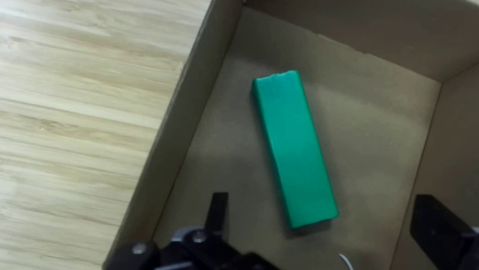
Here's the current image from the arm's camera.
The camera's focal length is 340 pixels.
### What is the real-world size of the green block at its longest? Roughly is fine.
roughly 9 cm

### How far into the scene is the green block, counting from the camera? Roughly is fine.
roughly 19 cm

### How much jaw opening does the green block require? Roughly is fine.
roughly 3 cm

